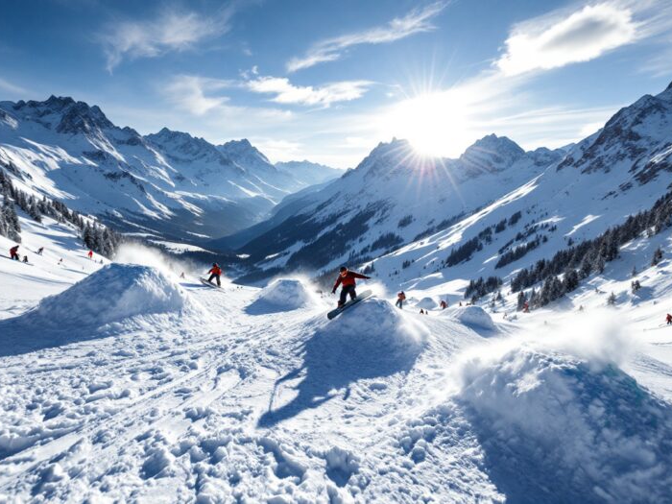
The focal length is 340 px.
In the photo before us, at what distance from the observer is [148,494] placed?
5.83 meters

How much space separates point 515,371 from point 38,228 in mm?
101433

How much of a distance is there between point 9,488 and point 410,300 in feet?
223

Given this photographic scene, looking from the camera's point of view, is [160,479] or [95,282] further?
[95,282]

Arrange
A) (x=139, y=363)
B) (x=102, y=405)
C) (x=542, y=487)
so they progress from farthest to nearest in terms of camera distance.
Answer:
1. (x=139, y=363)
2. (x=102, y=405)
3. (x=542, y=487)

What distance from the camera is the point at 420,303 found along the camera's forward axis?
209ft

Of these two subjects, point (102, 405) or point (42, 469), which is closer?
point (42, 469)

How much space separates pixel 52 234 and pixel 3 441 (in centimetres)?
9028

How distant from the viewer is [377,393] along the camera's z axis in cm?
1071

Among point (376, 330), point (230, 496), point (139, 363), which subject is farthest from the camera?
point (376, 330)

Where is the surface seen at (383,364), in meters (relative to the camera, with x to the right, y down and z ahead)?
(1.77, 4.26, 12.95)

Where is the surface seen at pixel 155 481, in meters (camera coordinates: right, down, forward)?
(-3.28, 4.16, 6.11)

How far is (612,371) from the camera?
28.7 feet

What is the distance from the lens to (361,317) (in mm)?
15424

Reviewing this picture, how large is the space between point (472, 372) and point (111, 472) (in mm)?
9230

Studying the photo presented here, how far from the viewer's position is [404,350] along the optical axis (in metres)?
14.1

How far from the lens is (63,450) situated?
686cm

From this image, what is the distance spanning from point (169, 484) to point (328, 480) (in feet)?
9.56

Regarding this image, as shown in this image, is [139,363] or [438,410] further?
[139,363]

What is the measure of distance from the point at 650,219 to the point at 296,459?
10010 centimetres

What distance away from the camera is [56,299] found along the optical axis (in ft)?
47.6

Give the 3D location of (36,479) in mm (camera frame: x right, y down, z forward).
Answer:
(-5430, 4137, 6072)

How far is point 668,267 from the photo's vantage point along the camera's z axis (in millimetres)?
55389
